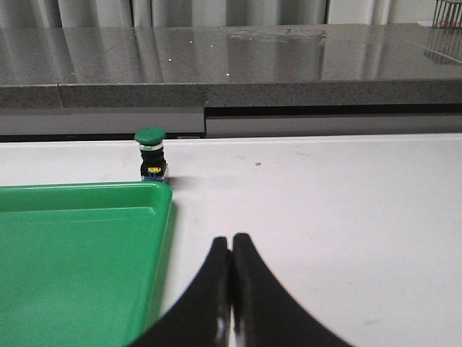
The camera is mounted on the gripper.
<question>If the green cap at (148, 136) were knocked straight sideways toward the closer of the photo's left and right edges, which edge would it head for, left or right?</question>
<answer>left</answer>
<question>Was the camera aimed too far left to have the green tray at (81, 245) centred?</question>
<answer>no</answer>
